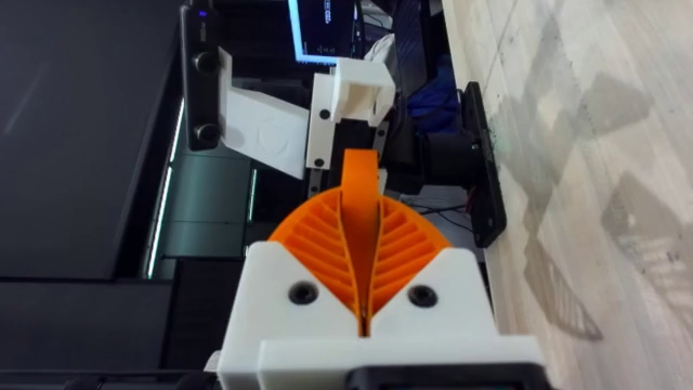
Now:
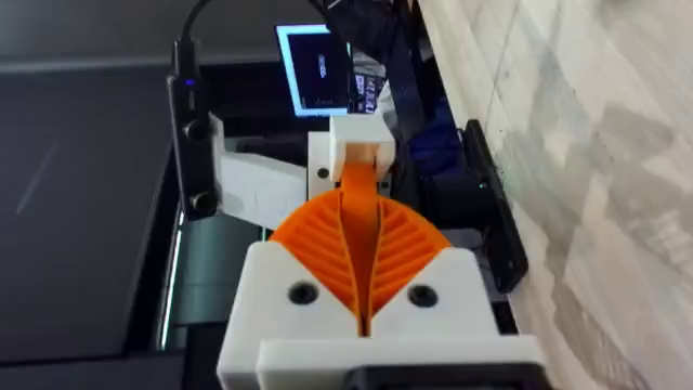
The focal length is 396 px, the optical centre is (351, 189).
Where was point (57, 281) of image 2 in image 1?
[47, 206]
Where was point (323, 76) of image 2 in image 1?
[327, 21]
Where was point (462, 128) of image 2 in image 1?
[462, 89]
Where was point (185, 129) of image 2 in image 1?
[195, 60]
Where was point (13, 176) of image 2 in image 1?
[1, 96]
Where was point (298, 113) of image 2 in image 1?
[298, 58]
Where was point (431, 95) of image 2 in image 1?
[435, 53]
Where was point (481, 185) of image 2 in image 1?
[473, 147]
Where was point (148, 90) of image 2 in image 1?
[144, 18]
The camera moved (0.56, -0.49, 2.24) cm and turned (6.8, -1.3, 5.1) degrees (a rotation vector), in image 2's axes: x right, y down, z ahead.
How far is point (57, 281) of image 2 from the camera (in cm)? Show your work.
Match in image 1: (47, 206)
Lens distortion: small
With the camera's turn undone = (47, 206) rotated by (-6.8, 1.3, -5.1) degrees = (61, 280)
Disparity in x = 61 - 57 = 4 px, too small to triangulate
Depth by eye ≈ 228.7 cm
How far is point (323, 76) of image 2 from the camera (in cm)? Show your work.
Match in image 1: (327, 21)
Lens distortion: small
With the camera's turn undone = (327, 21) rotated by (-6.8, 1.3, -5.1) degrees = (325, 76)
Disparity in x = 325 - 323 = 2 px, too small to triangulate
Depth by eye ≈ 187.6 cm
